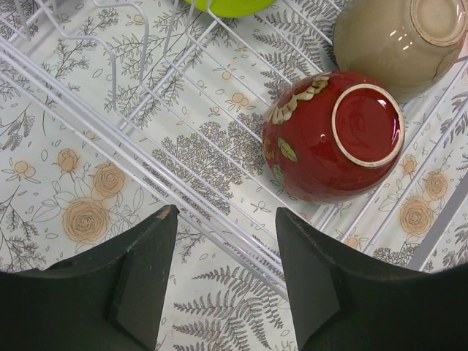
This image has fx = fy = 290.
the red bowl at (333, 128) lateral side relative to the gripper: right
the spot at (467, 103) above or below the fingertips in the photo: above
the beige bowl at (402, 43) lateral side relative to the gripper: right
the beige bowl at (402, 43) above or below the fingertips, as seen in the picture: above
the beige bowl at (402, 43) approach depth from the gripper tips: 14.3cm
